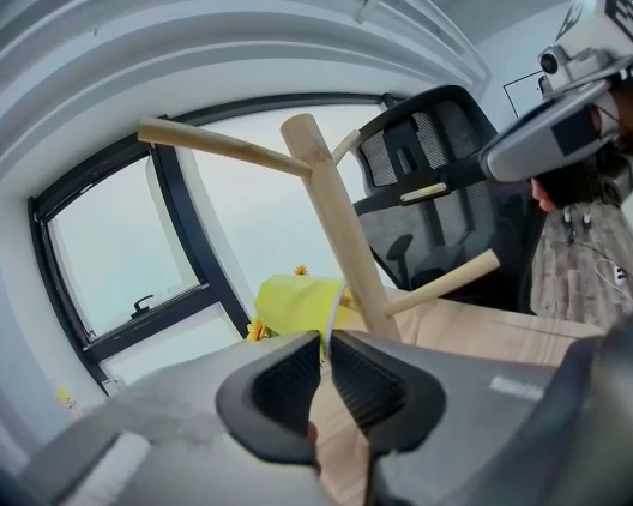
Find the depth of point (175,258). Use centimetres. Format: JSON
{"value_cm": 72.8}

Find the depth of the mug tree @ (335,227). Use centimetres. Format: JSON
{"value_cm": 8.8}

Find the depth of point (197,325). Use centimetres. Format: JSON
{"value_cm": 75.7}

